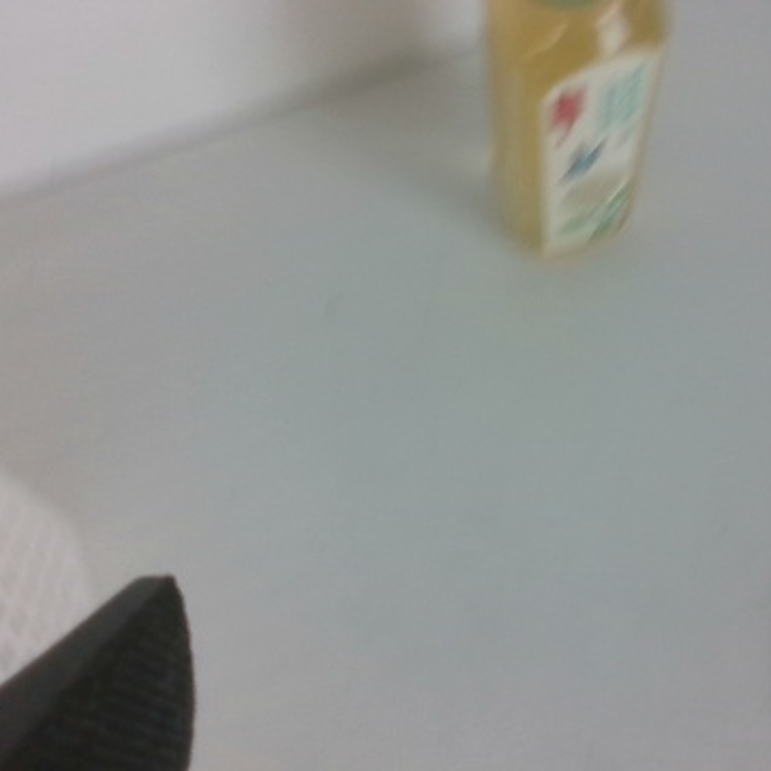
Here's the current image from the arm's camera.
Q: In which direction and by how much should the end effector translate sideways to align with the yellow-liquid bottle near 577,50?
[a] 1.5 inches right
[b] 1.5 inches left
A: [a] 1.5 inches right
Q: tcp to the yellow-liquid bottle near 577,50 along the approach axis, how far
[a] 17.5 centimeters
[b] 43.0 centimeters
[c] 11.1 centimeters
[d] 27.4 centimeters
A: [d] 27.4 centimeters
